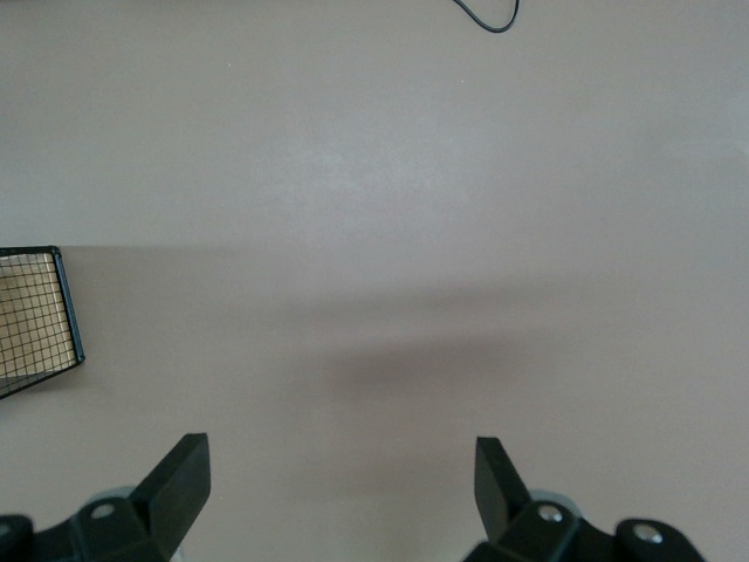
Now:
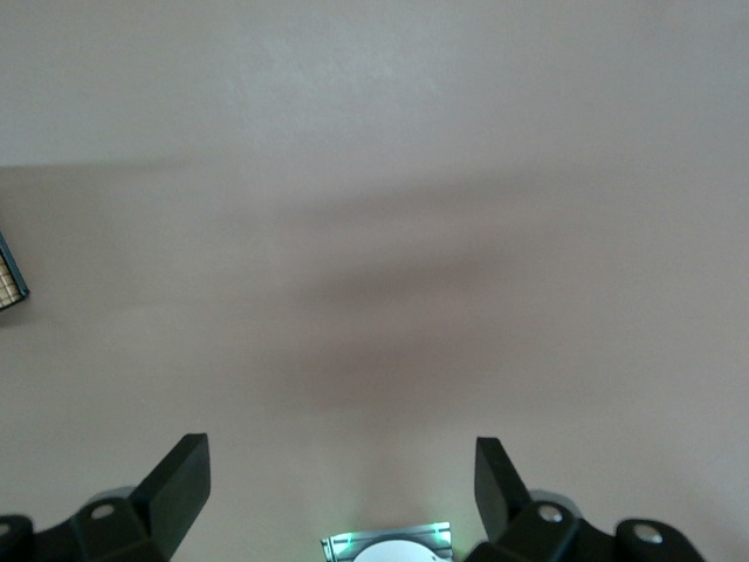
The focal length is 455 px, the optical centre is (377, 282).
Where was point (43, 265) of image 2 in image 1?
[103, 333]
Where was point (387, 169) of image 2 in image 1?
[423, 265]
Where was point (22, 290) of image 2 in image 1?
[79, 356]
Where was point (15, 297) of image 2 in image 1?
[72, 362]
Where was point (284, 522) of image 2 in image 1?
out of view
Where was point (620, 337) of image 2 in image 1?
[642, 436]
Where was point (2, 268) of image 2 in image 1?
[67, 334]
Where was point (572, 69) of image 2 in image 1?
[587, 188]
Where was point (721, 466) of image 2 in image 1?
out of view
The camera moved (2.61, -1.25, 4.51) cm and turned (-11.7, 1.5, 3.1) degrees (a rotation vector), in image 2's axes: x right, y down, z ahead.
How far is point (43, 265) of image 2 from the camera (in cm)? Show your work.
Match in image 1: (103, 333)
Lens distortion: small
Corrected for the turn = (103, 333) rotated by (11.7, -1.5, -3.1) degrees = (89, 255)
Shift in x = 89 - 43 = 46 px
Pixels from centre = 89 - 377 = -288 px
Depth = (focal length * move right - pixels from centre * move ahead) / shift = (455 * 2.61 - (-288) * 4.51) / 46 = (1187.55 - (-1298.88)) / 46 = 2486.43 / 46 = 54.1 cm
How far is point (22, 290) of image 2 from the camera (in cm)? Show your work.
Match in image 1: (79, 356)
Lens distortion: small
Corrected for the turn = (79, 356) rotated by (11.7, -1.5, -3.1) degrees = (69, 279)
Shift in x = 69 - 22 = 47 px
Pixels from centre = 69 - 377 = -308 px
Depth = (focal length * move right - pixels from centre * move ahead) / shift = (455 * 2.61 - (-308) * 4.51) / 47 = (1187.55 - (-1389.08)) / 47 = 2576.63 / 47 = 54.8 cm
